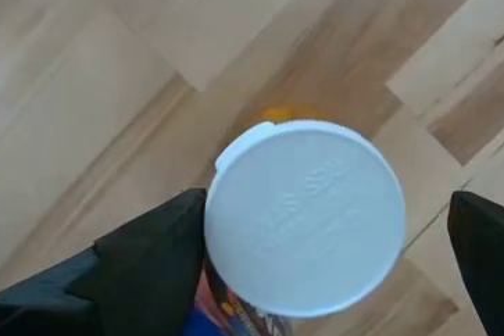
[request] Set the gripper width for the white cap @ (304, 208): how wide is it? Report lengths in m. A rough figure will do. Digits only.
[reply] 0.04
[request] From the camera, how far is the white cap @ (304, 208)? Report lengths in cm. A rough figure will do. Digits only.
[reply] 9
